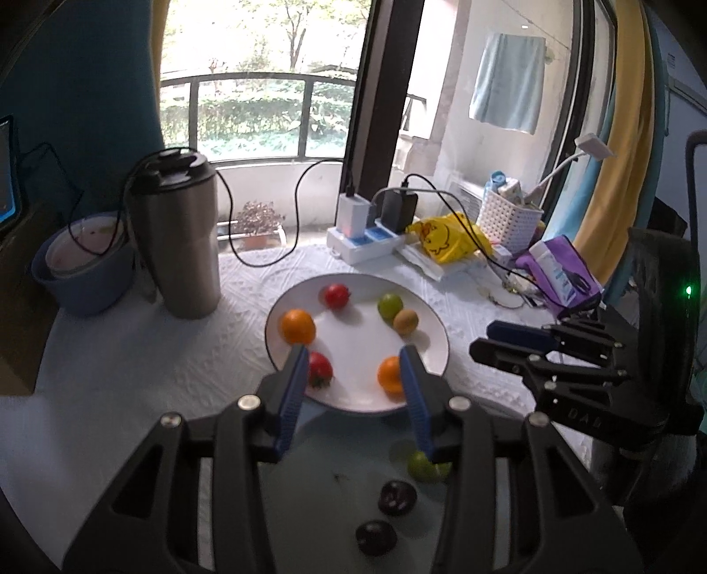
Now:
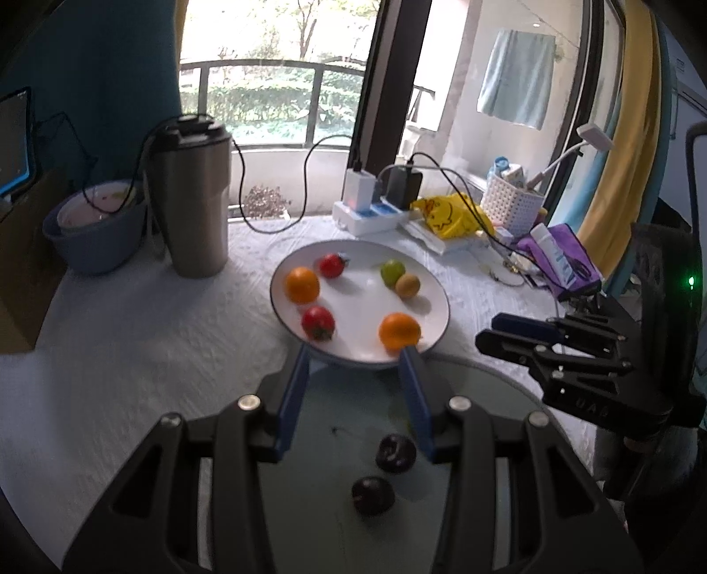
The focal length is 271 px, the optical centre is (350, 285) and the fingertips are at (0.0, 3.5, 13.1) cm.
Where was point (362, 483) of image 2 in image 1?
[366, 527]
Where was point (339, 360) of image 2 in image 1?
[338, 411]
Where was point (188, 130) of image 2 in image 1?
[170, 168]
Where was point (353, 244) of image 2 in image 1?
[348, 277]
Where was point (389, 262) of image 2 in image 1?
[385, 296]
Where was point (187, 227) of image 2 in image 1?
[176, 270]
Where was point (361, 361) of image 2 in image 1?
[360, 411]
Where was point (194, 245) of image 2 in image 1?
[184, 287]
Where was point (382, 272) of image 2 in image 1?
[379, 307]
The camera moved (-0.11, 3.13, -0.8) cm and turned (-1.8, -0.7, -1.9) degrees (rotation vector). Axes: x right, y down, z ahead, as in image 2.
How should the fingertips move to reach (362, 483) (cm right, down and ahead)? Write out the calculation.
Same point in image 1: (366, 527)
Lens distortion: too large to triangulate
Estimated depth: about 13.4 cm
Right of the camera: about 0.7 cm
Down from the camera: about 12.2 cm
From the fingertips = (right, down, depth) - fingertips = (0.7, 12.2, 13.4) - (0.0, 3.5, 13.1) = (0.7, 8.7, 0.3) cm
Between the fingers? no
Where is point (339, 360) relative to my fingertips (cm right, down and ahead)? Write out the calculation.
Same point in image 1: (338, 411)
Lens distortion: too large to triangulate
Estimated depth: about 19.7 cm
Right of the camera: about -0.8 cm
Down from the camera: about 5.7 cm
From the fingertips = (right, down, depth) - fingertips = (-0.8, 5.7, 19.7) - (0.0, 3.5, 13.1) = (-0.8, 2.2, 6.6) cm
Between the fingers? no
